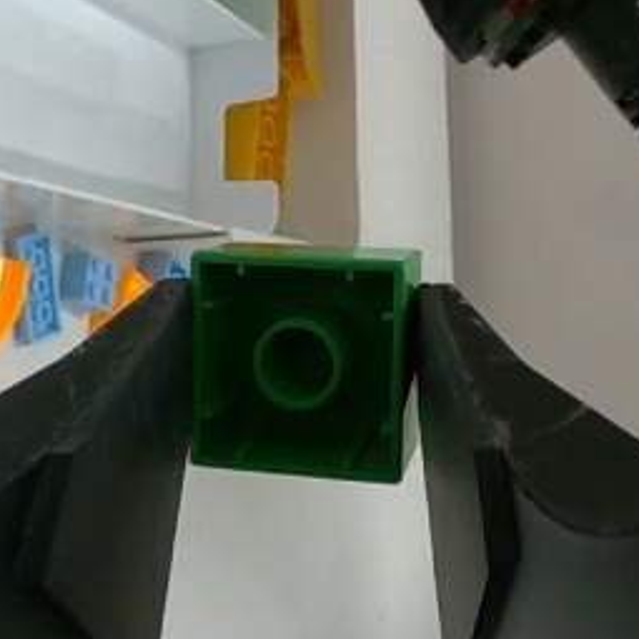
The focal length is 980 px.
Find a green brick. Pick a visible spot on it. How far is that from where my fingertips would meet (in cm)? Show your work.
Where the fingertips would meet: pixel (319, 301), depth ≈ 14.9 cm
Green brick: pixel (299, 369), depth ≈ 14.9 cm
Ahead = object depth − fingertip depth = 14.9 − 14.9 = 0.0 cm
Right of the fingertips ≈ -0.3 cm
Down from the fingertips ≈ 1.0 cm
Straight-line distance = √(ahead² + right² + down²) = √(0.0² + (-0.3)² + 1.0²) = 1.0 cm
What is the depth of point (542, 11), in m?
0.380
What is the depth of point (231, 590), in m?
0.396
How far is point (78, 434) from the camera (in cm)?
8.7
